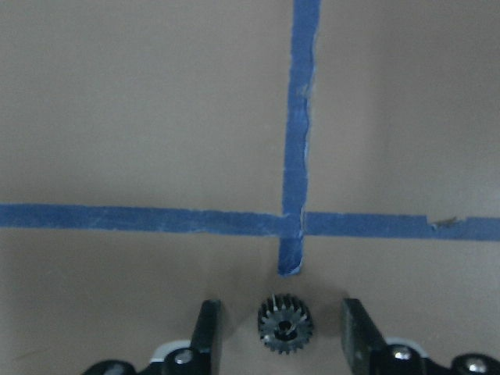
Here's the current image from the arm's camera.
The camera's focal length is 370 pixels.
1.2 cm wide hole, the small black bearing gear pass or not
Yes or no?
No.
